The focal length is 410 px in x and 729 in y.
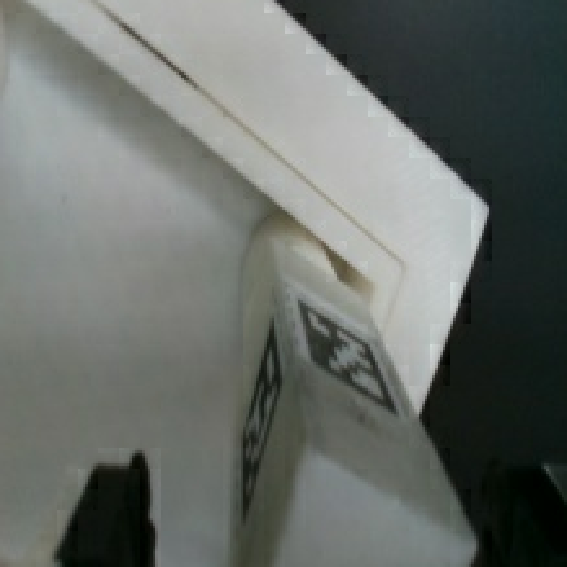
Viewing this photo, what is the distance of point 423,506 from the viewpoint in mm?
67

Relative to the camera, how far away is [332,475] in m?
0.062

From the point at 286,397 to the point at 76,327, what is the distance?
0.113 metres

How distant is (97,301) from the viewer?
5.88 inches

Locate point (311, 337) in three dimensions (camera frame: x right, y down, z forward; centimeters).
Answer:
(0.6, 0.6, 8.1)

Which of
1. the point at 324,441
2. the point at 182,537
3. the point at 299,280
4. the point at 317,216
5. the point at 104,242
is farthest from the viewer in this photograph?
the point at 182,537

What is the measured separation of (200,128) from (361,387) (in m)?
0.062

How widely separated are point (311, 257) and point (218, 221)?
1.53 inches

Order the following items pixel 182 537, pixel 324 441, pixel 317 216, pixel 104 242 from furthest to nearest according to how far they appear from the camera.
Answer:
1. pixel 182 537
2. pixel 104 242
3. pixel 317 216
4. pixel 324 441

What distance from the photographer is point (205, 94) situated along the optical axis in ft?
0.371

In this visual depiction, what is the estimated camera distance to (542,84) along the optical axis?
15.3cm

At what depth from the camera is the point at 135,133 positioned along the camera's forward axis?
5.49 inches

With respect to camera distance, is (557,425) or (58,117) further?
(557,425)

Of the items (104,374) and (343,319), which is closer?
(343,319)

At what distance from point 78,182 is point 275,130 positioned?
2.83 inches

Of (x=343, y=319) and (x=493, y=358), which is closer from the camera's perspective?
(x=343, y=319)

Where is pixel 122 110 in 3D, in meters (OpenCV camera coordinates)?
(-0.054, -0.033, 0.138)

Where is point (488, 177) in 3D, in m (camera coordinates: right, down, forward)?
(0.079, -0.023, 0.157)

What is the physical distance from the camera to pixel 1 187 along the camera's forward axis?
0.138m

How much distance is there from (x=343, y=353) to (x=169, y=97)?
0.062 metres

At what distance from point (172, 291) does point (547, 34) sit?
0.148 metres

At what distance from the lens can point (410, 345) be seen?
13.4 cm

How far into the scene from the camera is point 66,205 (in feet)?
0.465
